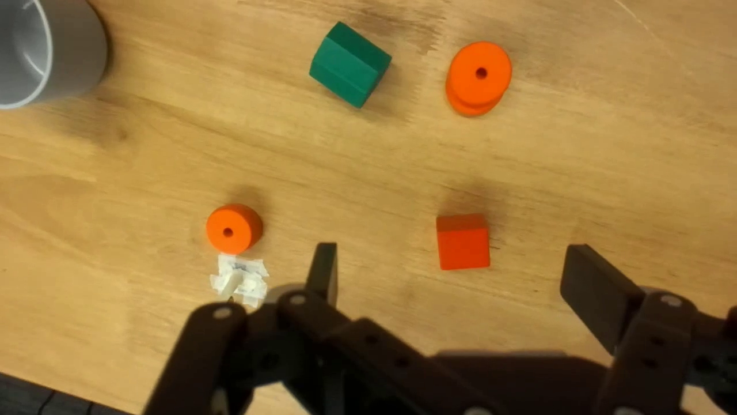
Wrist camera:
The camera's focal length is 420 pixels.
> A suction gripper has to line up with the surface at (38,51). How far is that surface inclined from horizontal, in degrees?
3
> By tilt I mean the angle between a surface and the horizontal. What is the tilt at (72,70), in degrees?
82
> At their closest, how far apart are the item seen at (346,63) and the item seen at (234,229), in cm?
11
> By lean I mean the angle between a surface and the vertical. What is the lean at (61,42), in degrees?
8
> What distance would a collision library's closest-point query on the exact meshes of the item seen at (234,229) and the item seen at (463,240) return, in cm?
13
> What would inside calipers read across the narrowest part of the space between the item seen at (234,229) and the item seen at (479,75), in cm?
16
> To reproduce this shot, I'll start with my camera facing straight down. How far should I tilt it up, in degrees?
18
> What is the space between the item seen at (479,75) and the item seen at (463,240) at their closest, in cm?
7
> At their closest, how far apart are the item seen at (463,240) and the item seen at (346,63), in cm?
9
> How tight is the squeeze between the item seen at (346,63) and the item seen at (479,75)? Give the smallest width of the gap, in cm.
4
